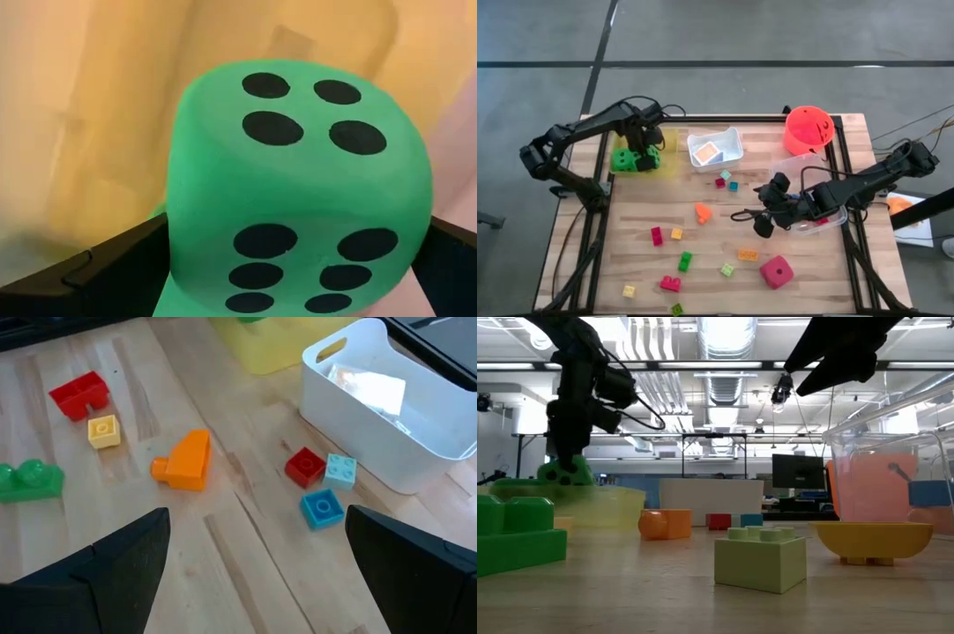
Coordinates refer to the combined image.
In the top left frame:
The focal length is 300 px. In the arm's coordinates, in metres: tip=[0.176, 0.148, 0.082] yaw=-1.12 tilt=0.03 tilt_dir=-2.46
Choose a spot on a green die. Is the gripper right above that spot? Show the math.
Green die: at (297, 186)
Where the gripper would land: (289, 222)
Error right in the picture ≈ -0.001 m
Error up in the picture ≈ 0.027 m
Picture right, in the arm's axes = (cos(yaw), sin(yaw)) = (cos(-1.12), sin(-1.12)) = (0.436, -0.900)
Picture up, in the arm's axes = (-sin(yaw), cos(yaw)) = (0.900, 0.436)
Move = error right × picture right + error up × picture up = -0.001 × (0.436, -0.900) + 0.027 × (0.900, 0.436) = (0.024, 0.013) m
Goal = tip + move = (0.176, 0.148) + (0.024, 0.013) = (0.200, 0.161) m
Length of the move = √(0.024² + 0.013²) = 0.027 m
Lined up (within 0.02 m)? 0.027 ≥ 0.02, so no
